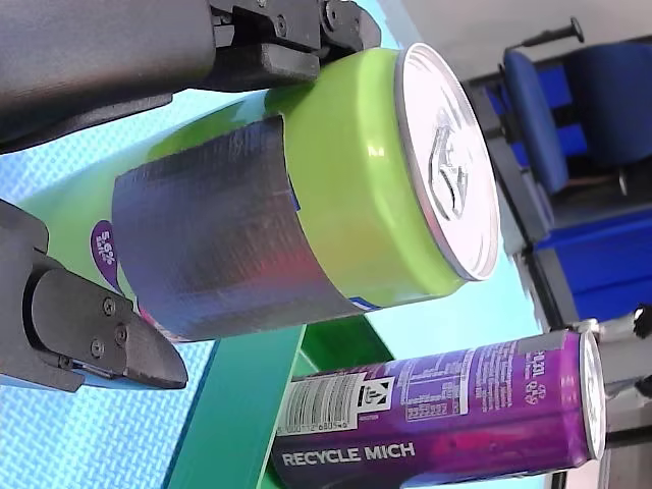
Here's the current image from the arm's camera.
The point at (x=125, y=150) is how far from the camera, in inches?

6.9 inches.

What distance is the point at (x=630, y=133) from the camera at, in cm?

189.3 centimeters.

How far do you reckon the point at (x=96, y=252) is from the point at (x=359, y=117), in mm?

74 millimeters.

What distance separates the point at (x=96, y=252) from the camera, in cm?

16.4 centimeters.

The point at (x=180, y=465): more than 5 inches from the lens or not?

Yes.

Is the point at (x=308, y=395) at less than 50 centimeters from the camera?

Yes.

